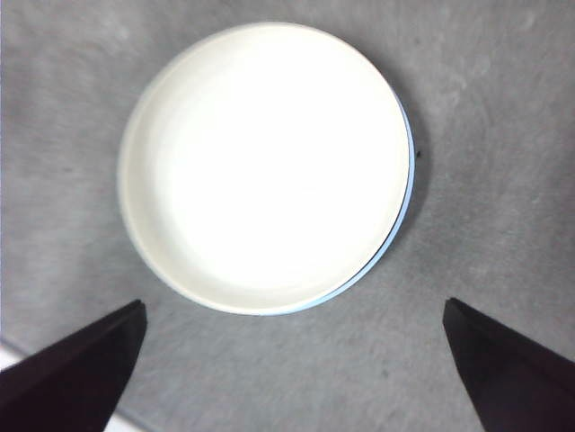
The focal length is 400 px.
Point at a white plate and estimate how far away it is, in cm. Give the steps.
Position in the image: (266, 168)
Edge pixels: (119, 168), (412, 168)
Size in the image = 412 - 119 = 293 px
True size ~ 22.0 cm
Depth = focal length * true size / size in the image = 400 * 22.0 / 293 = 30.0 cm
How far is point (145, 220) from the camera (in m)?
0.315
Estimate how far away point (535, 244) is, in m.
0.255
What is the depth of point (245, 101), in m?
0.314
